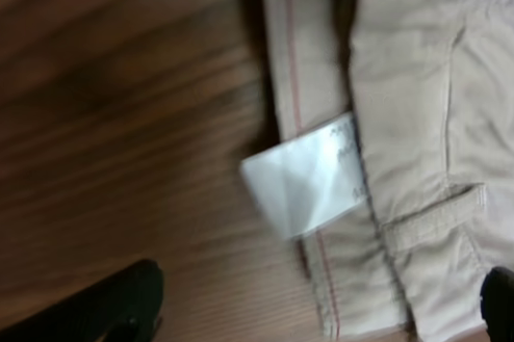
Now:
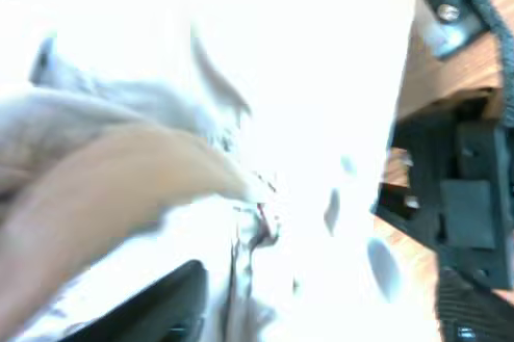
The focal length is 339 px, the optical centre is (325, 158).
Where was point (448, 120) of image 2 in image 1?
moved
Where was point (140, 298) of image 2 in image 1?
on the gripper
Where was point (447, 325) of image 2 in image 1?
on the gripper
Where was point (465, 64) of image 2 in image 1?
out of view
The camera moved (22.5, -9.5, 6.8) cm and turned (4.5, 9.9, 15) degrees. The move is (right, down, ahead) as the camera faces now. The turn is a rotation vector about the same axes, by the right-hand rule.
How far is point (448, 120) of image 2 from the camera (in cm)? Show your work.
Match in image 1: it moved, so can't triangulate
Estimated depth ≈ 13.6 cm
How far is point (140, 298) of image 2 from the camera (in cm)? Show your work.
Match in image 1: it moves with the camera, so can't triangulate
Estimated depth ≈ 6.8 cm
